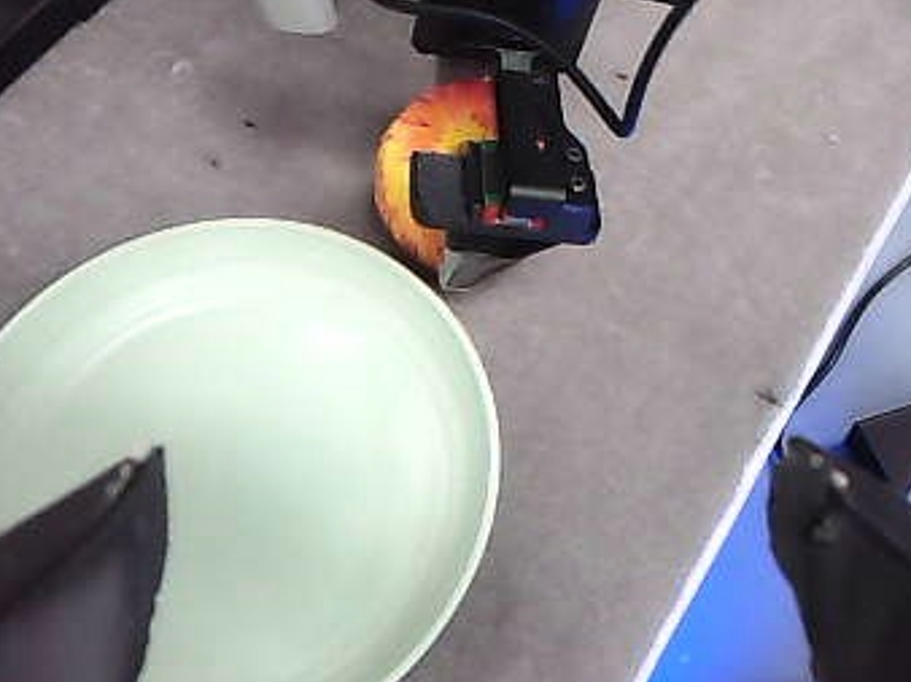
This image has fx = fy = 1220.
(1) Please find the distance between the apple near x=400, y=181 and the gripper's fingertips. Answer in meters.
Solution: 0.324
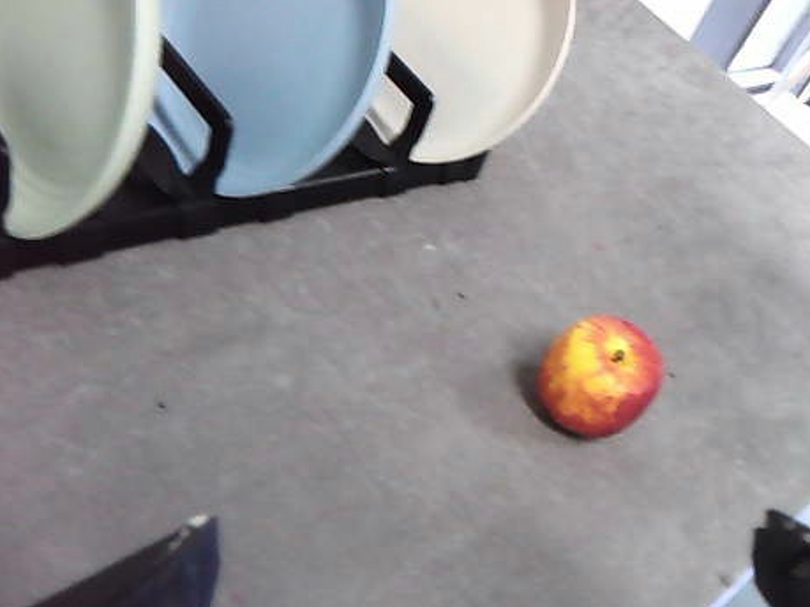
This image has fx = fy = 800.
(2) Please find the distance between the apple and the gripper's fingertips. Answer in meters.
Solution: 0.338
